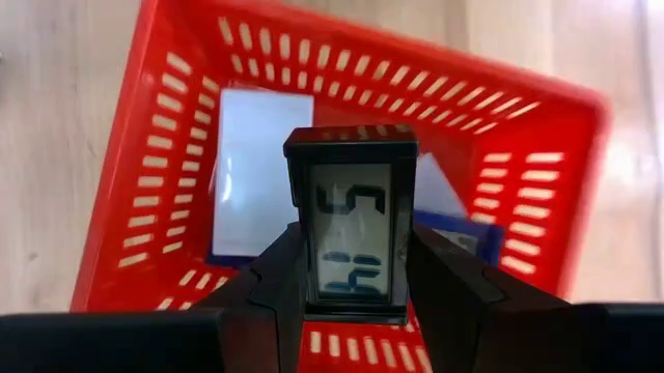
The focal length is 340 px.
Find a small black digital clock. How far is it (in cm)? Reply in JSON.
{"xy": [351, 162], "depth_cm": 8.8}
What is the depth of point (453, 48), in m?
0.17
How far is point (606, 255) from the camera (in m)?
0.17
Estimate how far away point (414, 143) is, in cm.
8.5
